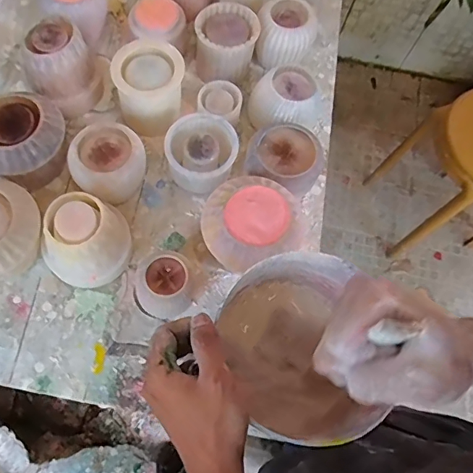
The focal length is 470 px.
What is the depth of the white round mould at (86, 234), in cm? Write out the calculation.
Edge pixels: (84, 192), (85, 288)
True size: about 12.5 cm
Apparent size = sqrt((85 - 84)^2 + (288 - 192)^2) = 96 px
Distance from the camera = focal length * true size / apparent size = 470 * 12.5 / 96 = 61.2 cm
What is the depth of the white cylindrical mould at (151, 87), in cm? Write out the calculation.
Edge pixels: (147, 39), (147, 136)
True size: about 14.4 cm
Apparent size = 136 - 39 = 97 px
Distance from the camera = focal length * true size / apparent size = 470 * 14.4 / 97 = 69.8 cm
